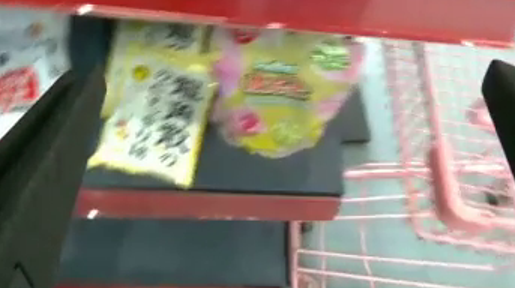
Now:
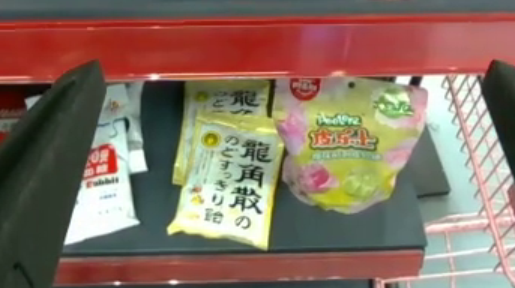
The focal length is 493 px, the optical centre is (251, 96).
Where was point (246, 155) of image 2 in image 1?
[176, 92]
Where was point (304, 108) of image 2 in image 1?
[240, 51]
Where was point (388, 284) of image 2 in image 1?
[302, 223]
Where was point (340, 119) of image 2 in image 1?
[275, 66]
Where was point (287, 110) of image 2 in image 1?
[223, 51]
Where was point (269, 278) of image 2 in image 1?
[190, 215]
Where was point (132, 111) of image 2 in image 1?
[58, 35]
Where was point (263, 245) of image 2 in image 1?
[186, 182]
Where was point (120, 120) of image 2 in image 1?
[43, 44]
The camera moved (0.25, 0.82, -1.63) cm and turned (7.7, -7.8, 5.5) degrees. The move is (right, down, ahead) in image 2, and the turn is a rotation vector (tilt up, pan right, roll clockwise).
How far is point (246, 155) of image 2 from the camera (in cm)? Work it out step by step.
Same point in image 1: (176, 92)
Lens distortion: small
Without the rotation = (176, 92) rotated by (-7.7, 7.8, -5.5) degrees = (246, 162)
Parallax in y = 162 - 155 = 7 px, too small to triangulate
Depth by eye ≈ 69.3 cm
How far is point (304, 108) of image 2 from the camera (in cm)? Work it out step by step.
Same point in image 1: (240, 51)
Lens distortion: small
Without the rotation = (240, 51) rotated by (-7.7, 7.8, -5.5) degrees = (306, 115)
Parallax in y = 115 - 108 = 7 px, too small to triangulate
Depth by eye ≈ 57.7 cm
